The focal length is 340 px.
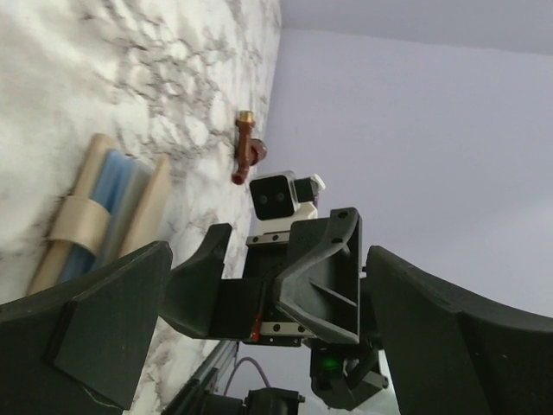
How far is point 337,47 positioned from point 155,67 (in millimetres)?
697

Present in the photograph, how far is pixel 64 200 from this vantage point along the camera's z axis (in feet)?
0.53

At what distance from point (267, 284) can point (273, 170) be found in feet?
1.80

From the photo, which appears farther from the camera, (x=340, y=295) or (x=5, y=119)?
(x=340, y=295)

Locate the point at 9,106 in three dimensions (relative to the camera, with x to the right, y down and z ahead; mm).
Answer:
(-101, -40, 126)

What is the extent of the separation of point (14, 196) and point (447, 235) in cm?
79.3

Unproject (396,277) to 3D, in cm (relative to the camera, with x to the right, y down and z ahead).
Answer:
(3.8, 2.2, 11.0)

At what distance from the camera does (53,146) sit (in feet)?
0.49

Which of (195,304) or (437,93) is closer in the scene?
(195,304)

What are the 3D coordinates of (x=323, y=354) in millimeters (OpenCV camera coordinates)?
(45, 143, 340)

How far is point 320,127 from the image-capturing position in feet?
2.64

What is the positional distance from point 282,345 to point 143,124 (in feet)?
0.61

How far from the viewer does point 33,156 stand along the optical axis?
14.1 centimetres

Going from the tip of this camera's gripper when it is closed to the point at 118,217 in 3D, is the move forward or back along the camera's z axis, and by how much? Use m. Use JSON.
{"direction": "forward", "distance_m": 0.034}

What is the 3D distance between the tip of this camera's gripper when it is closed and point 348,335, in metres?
0.09

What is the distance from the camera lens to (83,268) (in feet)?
0.55

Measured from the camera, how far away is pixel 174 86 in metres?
0.27

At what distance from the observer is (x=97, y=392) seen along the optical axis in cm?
9.1

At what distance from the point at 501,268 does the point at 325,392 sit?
1.982ft

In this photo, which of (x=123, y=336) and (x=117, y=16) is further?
(x=117, y=16)

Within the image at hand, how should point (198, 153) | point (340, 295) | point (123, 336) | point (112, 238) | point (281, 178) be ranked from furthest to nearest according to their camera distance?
1. point (198, 153)
2. point (281, 178)
3. point (340, 295)
4. point (112, 238)
5. point (123, 336)

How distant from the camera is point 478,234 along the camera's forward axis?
0.75 m

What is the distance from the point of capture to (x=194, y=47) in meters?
0.30

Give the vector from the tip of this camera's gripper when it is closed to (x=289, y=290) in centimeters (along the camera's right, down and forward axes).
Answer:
(1.2, 2.2, 2.6)

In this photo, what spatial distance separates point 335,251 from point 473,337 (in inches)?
6.16

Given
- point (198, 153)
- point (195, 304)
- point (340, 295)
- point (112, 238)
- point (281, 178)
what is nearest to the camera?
point (112, 238)

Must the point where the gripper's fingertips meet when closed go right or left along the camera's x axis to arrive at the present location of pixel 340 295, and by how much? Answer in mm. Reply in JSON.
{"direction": "right", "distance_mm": 45}
